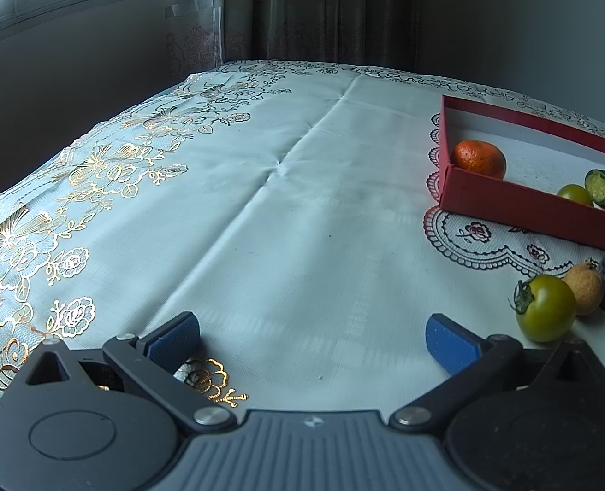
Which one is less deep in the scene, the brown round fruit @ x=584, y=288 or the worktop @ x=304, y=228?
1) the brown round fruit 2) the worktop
1
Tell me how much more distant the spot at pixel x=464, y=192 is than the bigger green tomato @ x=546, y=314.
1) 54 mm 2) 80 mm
2
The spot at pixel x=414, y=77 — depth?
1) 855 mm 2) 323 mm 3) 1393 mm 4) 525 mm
4
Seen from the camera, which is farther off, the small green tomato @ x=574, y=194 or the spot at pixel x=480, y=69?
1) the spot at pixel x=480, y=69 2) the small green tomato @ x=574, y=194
1
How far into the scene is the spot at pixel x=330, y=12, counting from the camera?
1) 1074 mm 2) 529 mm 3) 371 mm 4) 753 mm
4
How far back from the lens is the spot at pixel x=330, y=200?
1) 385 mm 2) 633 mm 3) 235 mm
3
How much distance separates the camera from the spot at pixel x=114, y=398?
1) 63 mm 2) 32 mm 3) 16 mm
1
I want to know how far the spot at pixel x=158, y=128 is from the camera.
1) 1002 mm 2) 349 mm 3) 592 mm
2
